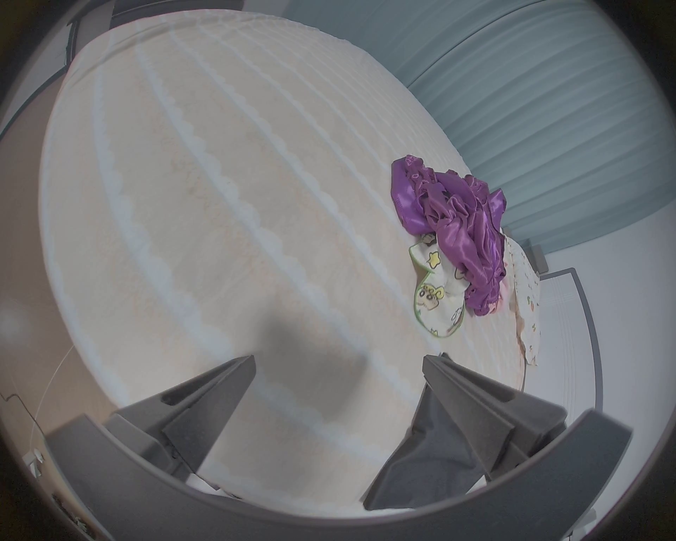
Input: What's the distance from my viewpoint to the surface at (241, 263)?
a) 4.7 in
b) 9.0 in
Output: a
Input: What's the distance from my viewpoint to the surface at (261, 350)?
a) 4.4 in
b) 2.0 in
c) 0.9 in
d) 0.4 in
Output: a
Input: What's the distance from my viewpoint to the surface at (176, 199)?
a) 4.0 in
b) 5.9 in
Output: a
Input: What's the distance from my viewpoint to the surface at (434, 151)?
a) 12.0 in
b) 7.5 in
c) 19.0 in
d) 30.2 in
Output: c
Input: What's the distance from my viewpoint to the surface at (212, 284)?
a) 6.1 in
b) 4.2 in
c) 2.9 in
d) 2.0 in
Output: b
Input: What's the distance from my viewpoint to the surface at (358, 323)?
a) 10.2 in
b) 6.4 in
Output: b
